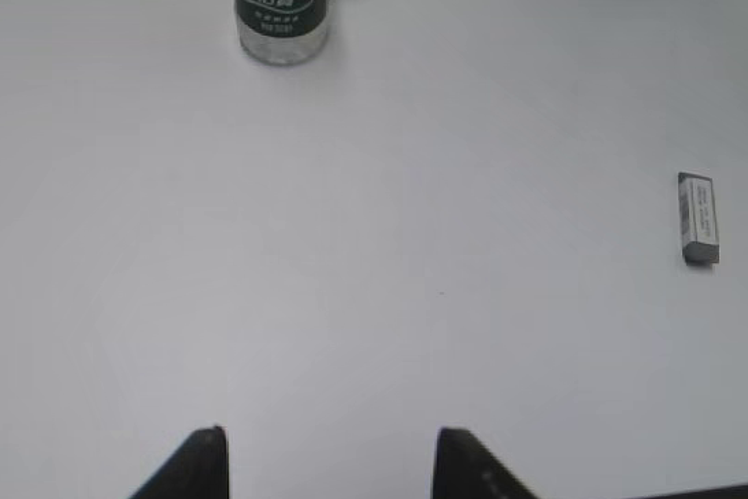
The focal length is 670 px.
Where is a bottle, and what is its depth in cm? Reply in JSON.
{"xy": [282, 25], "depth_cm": 40.3}
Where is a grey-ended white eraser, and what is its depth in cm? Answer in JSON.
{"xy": [693, 187], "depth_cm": 39.2}
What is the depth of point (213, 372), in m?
0.340
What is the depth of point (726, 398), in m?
0.345
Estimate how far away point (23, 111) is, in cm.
40.8
